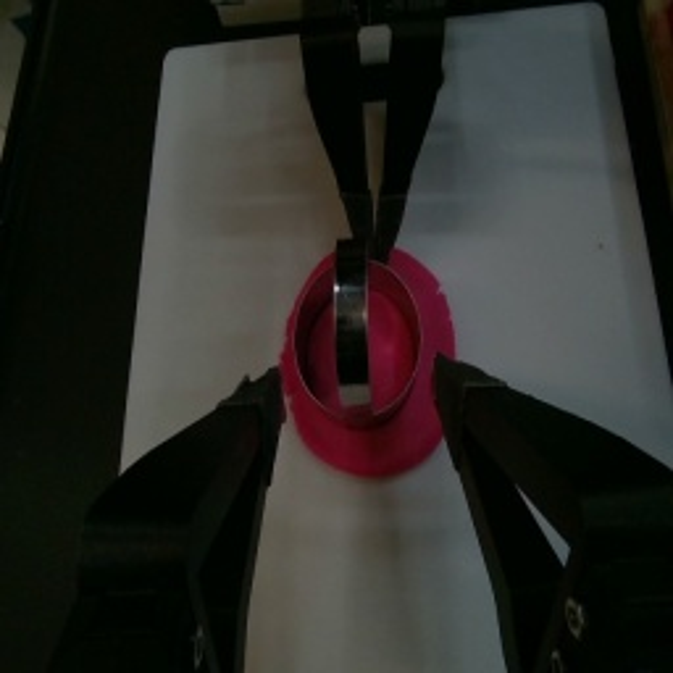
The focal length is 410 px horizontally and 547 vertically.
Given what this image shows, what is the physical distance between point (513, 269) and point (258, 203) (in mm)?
136

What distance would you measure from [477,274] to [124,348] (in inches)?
7.27

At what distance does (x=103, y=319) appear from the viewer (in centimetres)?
22.1

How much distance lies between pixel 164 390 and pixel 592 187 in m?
0.232

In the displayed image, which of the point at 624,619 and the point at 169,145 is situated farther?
the point at 169,145

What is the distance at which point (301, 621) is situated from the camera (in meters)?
0.181

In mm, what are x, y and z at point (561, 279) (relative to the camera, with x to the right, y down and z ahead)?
(111, -21, 201)

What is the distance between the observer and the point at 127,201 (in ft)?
0.774

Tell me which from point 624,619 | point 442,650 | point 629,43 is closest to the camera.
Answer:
point 624,619

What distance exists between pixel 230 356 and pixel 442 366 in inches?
4.55

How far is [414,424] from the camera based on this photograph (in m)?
0.190

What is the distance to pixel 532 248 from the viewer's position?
206 mm

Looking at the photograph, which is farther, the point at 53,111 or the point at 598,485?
the point at 53,111

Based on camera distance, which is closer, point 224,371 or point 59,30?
point 224,371

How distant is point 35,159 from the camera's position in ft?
0.817

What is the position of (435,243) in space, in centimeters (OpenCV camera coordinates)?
(5.1, -3.6, 21.1)

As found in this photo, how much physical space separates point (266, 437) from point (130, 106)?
208 mm

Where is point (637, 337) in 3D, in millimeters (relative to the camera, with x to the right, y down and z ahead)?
(142, 0, 192)

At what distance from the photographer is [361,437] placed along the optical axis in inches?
7.50

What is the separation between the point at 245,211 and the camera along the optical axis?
22.6 cm

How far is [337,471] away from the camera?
193 millimetres

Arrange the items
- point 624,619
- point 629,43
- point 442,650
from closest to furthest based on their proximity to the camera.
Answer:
1. point 624,619
2. point 442,650
3. point 629,43

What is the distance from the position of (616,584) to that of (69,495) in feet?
0.740
